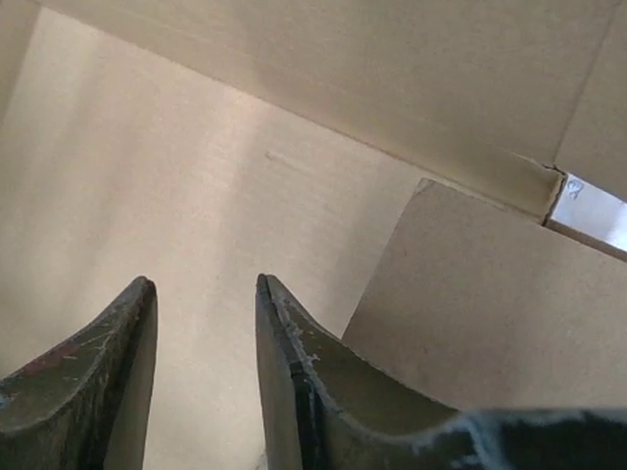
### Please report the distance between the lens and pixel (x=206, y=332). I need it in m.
about 0.225 meters

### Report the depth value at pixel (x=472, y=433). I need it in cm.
about 3.7 centimeters

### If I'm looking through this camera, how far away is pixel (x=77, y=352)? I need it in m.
about 0.091 meters

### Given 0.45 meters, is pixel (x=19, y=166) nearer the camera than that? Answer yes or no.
yes

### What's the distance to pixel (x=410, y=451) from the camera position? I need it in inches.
about 1.7 inches

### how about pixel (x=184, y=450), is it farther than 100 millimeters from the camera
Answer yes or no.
yes

